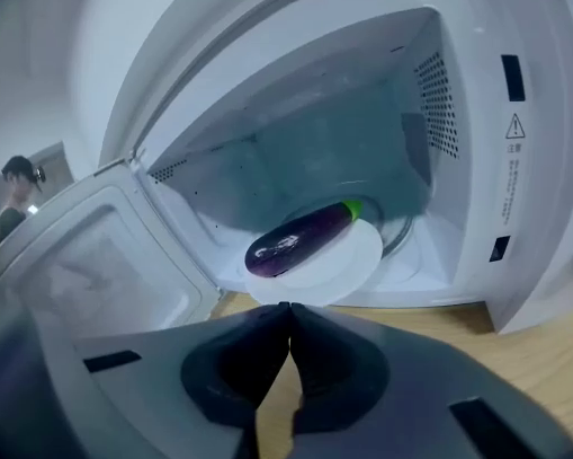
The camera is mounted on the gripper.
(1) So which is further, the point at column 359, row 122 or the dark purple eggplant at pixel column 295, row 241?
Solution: The point at column 359, row 122
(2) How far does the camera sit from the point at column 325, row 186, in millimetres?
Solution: 361mm
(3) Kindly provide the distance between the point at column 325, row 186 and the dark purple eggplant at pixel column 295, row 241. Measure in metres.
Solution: 0.228m
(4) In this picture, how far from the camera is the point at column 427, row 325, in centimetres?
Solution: 12.7cm
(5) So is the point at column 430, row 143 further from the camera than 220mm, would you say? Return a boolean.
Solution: False
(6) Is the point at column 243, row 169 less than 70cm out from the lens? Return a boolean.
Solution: True
